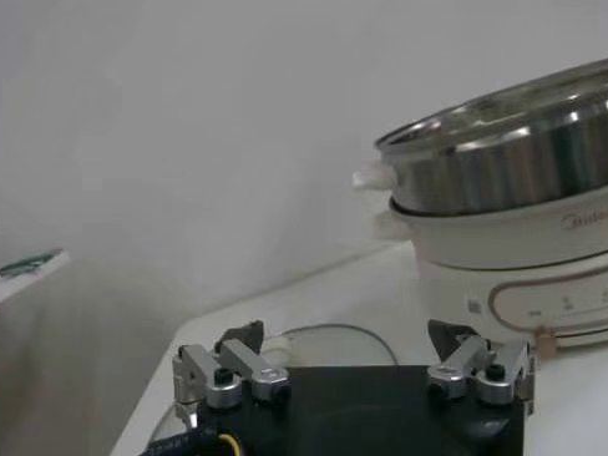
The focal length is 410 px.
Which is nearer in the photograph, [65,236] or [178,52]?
[178,52]

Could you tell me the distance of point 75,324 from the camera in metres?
0.794

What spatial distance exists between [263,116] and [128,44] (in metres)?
0.247

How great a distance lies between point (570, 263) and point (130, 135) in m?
0.681

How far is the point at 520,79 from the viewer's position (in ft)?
2.332

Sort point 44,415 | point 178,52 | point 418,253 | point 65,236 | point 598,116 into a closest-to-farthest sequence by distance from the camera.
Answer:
point 598,116
point 418,253
point 178,52
point 65,236
point 44,415

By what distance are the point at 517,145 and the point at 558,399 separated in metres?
0.206

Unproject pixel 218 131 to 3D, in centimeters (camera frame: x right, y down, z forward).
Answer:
(-14.8, -16.8, 72.4)

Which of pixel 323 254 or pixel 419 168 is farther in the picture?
pixel 323 254

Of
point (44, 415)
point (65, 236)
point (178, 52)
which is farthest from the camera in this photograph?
point (44, 415)

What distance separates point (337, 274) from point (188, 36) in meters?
0.475

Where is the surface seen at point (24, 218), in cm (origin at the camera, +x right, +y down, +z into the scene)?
(-49.6, -1.6, 74.9)

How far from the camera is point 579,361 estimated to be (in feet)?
1.121

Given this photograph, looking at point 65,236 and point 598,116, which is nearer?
point 598,116

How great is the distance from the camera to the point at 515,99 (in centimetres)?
53.2

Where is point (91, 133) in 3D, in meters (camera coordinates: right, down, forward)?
(-0.364, -0.161, 0.721)

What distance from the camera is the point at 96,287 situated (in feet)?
2.557

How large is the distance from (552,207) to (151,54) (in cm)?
65.1

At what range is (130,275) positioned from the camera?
30.56 inches

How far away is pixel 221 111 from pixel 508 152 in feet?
1.721

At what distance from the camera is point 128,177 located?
0.738 meters

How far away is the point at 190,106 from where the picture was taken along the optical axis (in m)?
0.714

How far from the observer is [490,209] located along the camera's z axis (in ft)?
1.104
